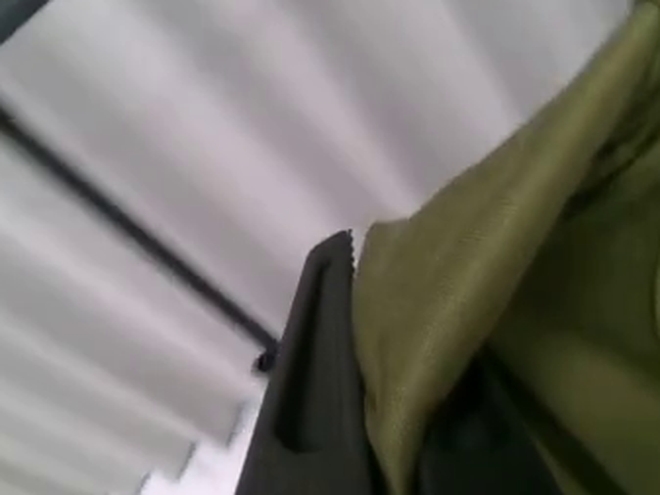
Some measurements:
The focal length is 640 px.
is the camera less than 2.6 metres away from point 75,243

Yes.

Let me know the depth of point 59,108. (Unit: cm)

Approx. 101.9 centimetres.

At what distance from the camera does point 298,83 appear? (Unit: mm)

Approx. 1080 millimetres.

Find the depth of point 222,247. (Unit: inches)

Approx. 50.1 inches.

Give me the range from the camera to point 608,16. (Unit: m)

Approx. 1.079 metres.

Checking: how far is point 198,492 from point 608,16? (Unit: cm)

Approx. 138.1 centimetres.

